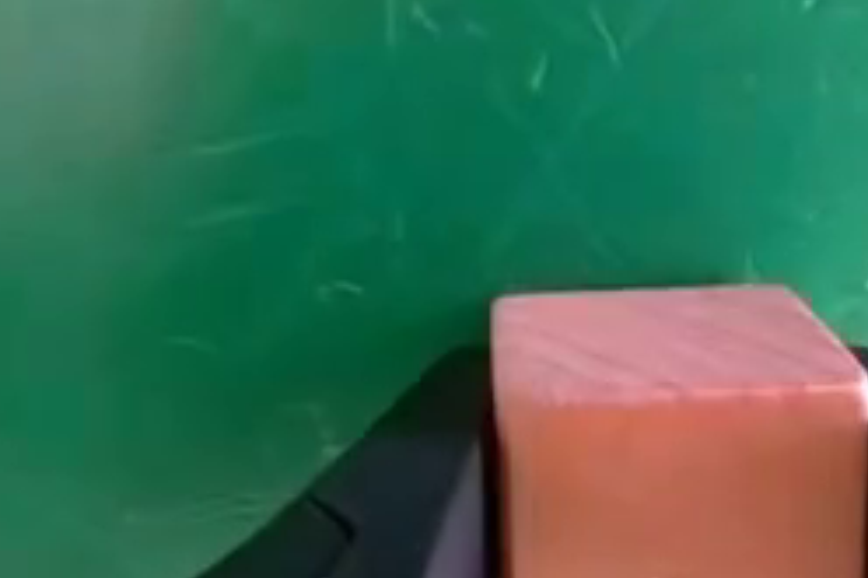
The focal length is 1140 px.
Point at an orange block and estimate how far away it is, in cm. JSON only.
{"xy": [684, 404], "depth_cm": 8.6}
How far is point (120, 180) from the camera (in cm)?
10.4
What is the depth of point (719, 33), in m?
0.113
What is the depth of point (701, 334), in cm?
9.8
